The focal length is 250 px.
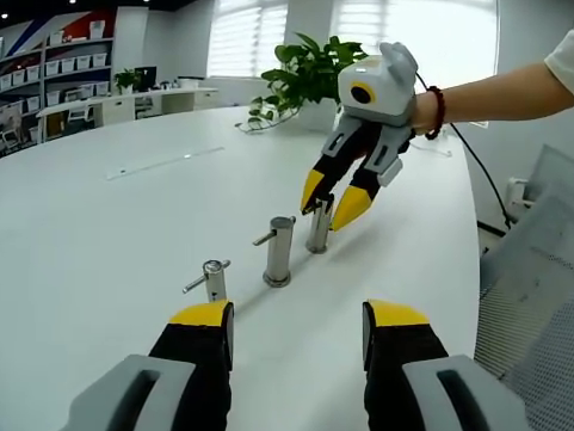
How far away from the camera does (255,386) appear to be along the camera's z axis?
0.142m

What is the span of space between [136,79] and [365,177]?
3.455 metres

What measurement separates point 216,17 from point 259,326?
15.141 feet

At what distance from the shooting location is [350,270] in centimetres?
25.6

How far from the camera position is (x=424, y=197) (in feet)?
1.460

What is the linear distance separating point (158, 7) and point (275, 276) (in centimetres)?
587.4

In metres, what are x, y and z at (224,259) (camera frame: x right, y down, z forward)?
(-0.064, 0.046, 0.254)

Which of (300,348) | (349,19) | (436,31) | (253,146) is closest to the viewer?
(300,348)

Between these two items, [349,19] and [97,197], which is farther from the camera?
[349,19]

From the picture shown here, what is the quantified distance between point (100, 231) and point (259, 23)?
3600mm

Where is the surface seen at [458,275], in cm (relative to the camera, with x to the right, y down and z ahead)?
(20.7, 7.8, 24.9)

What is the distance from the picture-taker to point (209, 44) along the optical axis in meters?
3.376

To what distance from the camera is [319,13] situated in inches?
83.01

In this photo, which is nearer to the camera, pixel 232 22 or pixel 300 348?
pixel 300 348

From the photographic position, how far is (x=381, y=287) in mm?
236

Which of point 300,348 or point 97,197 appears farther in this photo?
point 97,197

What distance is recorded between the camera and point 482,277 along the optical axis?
0.258 m

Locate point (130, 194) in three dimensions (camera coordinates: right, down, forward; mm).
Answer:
(-250, -29, 346)

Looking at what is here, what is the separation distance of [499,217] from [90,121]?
5.617 metres

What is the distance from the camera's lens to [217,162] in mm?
495

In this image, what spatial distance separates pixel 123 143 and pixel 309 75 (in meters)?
0.614

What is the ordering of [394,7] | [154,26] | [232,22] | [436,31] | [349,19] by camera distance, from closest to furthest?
[436,31] → [394,7] → [349,19] → [232,22] → [154,26]

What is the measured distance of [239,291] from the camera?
218 mm
